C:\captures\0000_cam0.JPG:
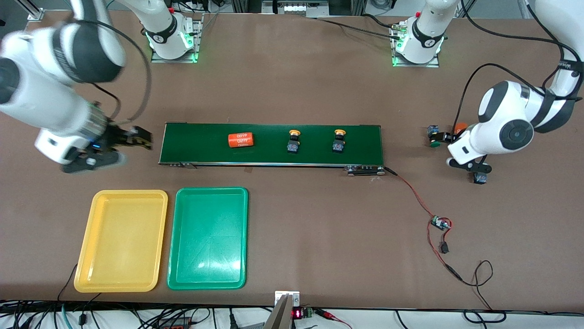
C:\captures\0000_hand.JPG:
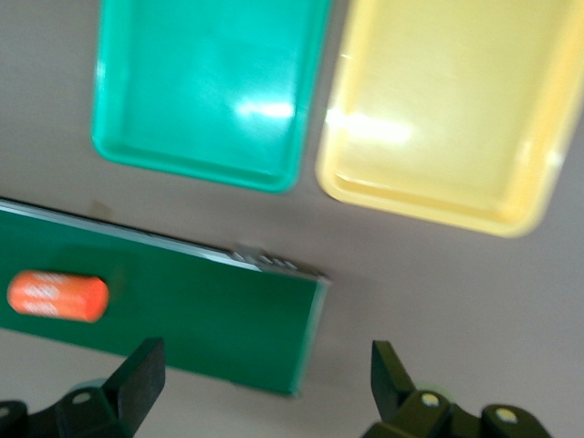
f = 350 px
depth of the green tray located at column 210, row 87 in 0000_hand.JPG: 0.429 m
